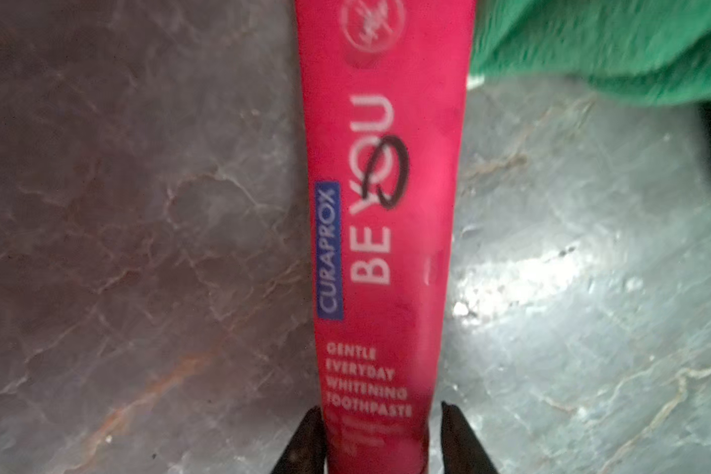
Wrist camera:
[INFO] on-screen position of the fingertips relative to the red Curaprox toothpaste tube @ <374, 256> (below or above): Below.
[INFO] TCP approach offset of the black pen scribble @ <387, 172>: 1 centimeter.
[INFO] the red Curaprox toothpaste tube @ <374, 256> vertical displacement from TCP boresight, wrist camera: Up by 5 centimeters.
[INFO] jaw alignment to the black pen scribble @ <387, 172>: Right by 0 centimeters / up by 6 centimeters.
